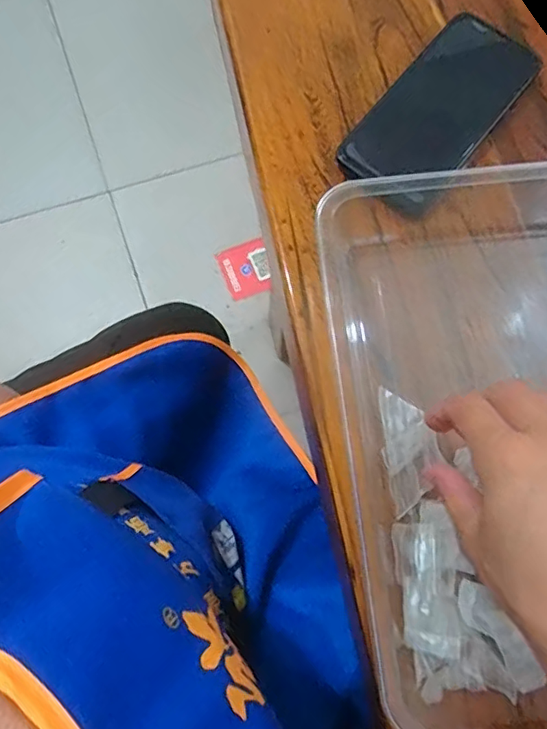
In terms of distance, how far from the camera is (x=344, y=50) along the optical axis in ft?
1.413

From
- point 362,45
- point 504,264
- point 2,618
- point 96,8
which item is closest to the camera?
point 2,618

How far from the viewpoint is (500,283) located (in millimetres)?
379

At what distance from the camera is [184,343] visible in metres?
0.609

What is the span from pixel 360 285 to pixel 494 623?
222mm

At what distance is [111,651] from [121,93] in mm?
1854

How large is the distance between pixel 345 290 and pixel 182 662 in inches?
9.45

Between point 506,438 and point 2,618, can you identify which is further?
point 506,438

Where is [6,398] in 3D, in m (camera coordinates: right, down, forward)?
(-0.235, 0.030, 0.481)

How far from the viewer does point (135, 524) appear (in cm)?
40.3

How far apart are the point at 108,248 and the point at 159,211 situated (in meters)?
0.142

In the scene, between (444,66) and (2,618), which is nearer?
(2,618)

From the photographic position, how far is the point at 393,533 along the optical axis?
332mm

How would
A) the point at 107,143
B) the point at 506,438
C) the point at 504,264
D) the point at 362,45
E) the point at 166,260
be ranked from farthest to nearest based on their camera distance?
the point at 107,143
the point at 166,260
the point at 362,45
the point at 504,264
the point at 506,438

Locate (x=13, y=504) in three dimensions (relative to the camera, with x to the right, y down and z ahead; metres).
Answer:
(-0.107, 0.057, 0.223)

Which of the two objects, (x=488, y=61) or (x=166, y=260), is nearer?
(x=488, y=61)

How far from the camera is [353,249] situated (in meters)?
0.377

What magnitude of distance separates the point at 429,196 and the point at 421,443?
0.583ft

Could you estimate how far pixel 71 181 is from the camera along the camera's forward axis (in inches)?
68.22

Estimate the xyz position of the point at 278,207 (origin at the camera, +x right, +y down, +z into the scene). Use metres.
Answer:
(0.003, -0.113, 0.393)

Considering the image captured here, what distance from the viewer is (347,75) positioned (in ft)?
1.391

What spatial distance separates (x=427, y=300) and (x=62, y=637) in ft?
0.961

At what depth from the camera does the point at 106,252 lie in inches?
48.53
